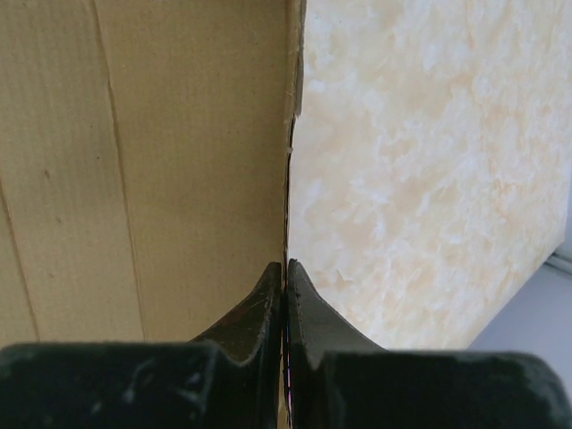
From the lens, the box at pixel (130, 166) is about 0.206 m away.
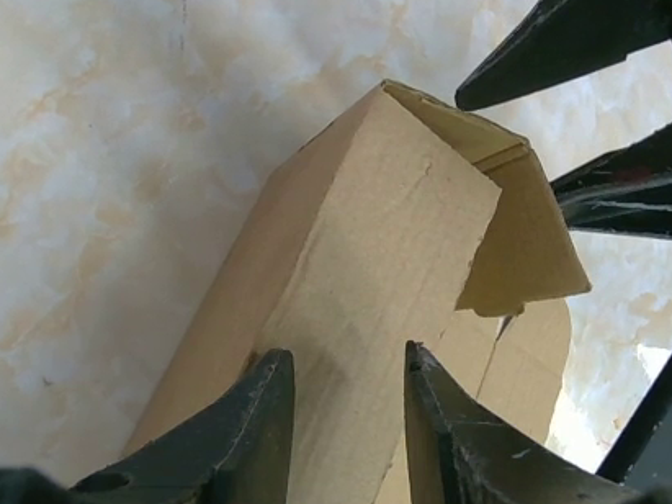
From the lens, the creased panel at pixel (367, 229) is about 0.166 m away.
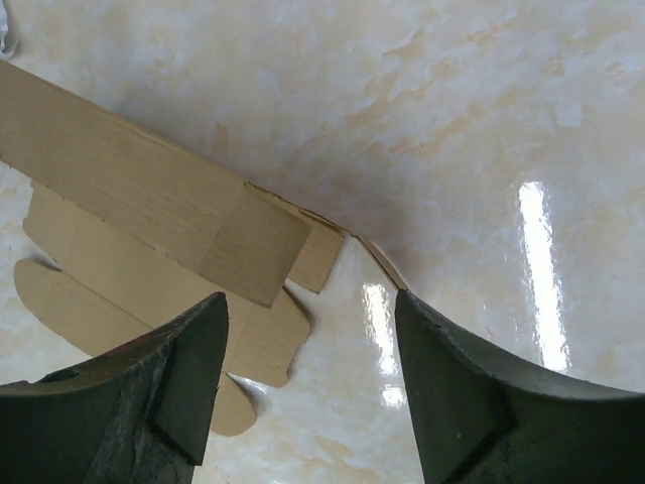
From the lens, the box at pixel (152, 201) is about 0.192 m away.
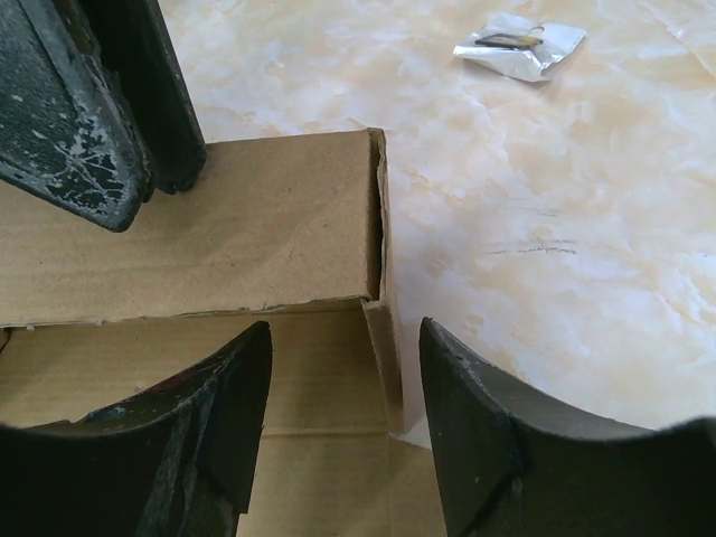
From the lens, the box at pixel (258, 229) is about 0.096 m away.
